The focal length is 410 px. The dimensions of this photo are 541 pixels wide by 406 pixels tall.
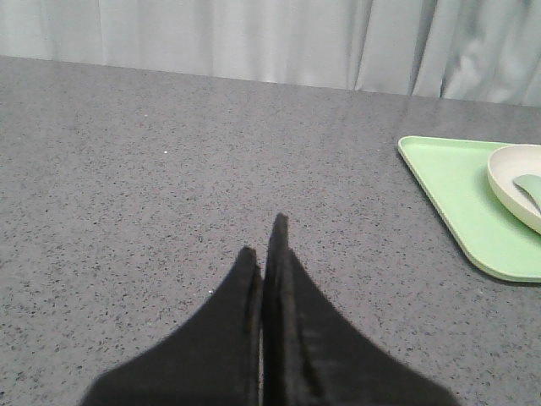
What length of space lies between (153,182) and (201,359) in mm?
393

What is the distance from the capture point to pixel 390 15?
2.252 ft

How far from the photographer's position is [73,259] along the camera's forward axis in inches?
13.29

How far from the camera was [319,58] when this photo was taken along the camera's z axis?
0.726 m

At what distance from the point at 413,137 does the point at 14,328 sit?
502 millimetres

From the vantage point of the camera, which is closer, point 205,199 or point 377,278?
point 377,278

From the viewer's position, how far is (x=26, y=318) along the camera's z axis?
288 millimetres

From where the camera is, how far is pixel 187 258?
1.156ft

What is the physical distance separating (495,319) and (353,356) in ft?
1.070

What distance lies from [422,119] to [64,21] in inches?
23.45

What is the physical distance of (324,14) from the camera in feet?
2.249

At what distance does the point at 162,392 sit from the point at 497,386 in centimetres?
30.8

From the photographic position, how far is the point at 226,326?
3.04 inches

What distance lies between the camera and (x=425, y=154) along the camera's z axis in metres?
0.561

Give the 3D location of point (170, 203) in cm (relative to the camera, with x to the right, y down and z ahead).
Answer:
(-10.0, 1.9, 41.3)

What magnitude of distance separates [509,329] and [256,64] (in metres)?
0.554

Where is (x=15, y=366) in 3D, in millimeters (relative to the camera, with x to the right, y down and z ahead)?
(-158, 113, 258)

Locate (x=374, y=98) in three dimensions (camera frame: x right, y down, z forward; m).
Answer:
(0.182, -0.151, 0.736)

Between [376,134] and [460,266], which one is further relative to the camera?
[376,134]

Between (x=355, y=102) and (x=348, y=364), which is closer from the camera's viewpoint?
(x=348, y=364)

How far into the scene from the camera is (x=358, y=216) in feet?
1.410

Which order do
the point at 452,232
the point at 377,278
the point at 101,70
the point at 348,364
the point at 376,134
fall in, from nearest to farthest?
the point at 348,364 < the point at 377,278 < the point at 452,232 < the point at 376,134 < the point at 101,70

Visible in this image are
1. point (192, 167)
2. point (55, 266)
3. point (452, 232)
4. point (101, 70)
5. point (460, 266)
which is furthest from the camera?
point (101, 70)
